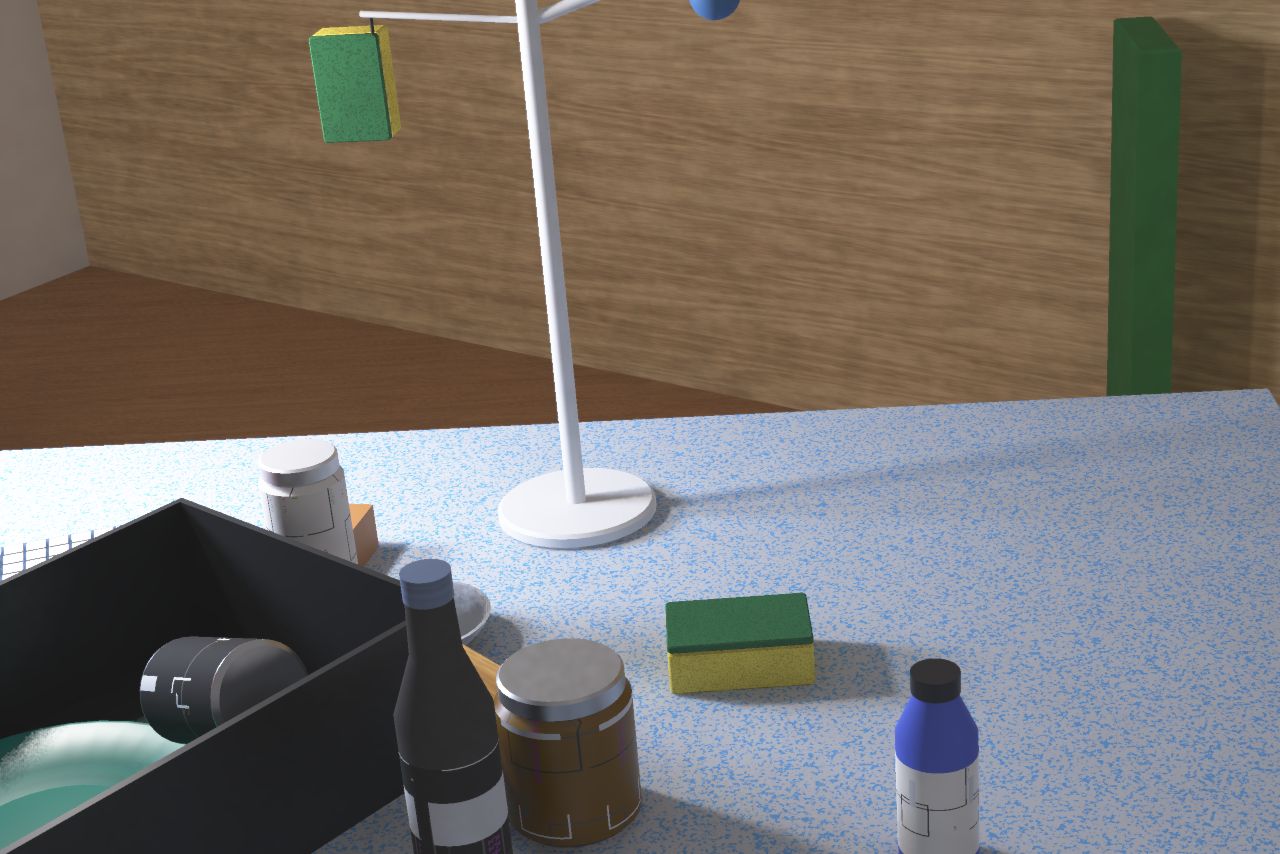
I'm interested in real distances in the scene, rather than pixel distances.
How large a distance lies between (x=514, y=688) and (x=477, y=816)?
0.323ft

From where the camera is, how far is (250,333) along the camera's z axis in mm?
4628

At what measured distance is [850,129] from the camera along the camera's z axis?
11.977ft

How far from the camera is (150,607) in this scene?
151.6cm

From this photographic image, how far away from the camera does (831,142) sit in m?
3.686

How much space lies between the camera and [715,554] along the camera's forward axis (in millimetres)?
1627

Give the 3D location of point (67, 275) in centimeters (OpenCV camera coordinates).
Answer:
(-149.1, -39.4, 514.0)

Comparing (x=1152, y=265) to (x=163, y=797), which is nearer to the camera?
(x=163, y=797)

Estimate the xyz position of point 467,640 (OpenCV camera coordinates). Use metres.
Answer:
(-0.130, 0.161, 1.485)

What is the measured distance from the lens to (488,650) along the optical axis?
1511mm

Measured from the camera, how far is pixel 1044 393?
3614 millimetres

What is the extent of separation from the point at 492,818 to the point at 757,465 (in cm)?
65.9

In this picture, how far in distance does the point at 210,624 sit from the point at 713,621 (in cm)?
40.6

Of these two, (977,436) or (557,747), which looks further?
(977,436)

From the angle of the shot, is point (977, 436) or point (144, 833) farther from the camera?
point (977, 436)

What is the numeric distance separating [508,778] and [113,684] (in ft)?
1.295

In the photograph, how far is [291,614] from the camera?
4.812ft
